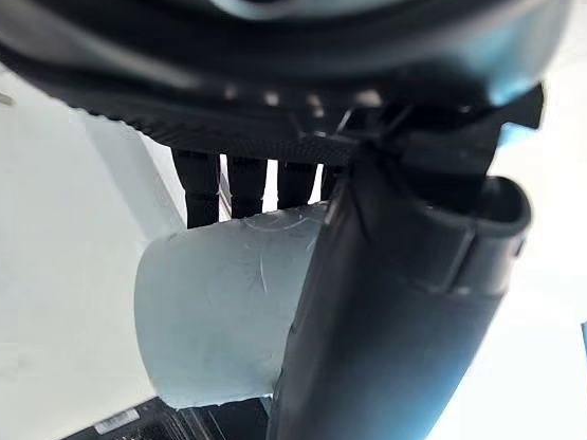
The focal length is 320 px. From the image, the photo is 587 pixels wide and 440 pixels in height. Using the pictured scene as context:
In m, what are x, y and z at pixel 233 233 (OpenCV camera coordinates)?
(-0.020, 0.005, 0.109)

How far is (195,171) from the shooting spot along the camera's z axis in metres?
0.14

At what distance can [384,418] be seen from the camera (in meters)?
0.07

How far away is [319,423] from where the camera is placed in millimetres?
71

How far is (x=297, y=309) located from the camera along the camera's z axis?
0.07m

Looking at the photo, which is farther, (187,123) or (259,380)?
(259,380)

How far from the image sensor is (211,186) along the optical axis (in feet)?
0.47

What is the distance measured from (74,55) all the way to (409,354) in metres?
0.07

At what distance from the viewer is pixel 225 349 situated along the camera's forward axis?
0.10 meters

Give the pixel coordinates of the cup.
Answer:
(216, 313)

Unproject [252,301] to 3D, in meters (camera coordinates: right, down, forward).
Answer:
(-0.013, 0.025, 0.096)

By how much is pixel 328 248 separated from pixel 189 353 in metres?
0.06

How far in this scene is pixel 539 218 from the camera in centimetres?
70.5

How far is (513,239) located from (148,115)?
0.07 meters

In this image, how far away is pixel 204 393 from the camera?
0.10m

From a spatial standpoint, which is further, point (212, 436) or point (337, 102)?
point (212, 436)

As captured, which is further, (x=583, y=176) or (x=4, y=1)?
(x=583, y=176)

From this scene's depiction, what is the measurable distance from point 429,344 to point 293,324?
3.1 centimetres
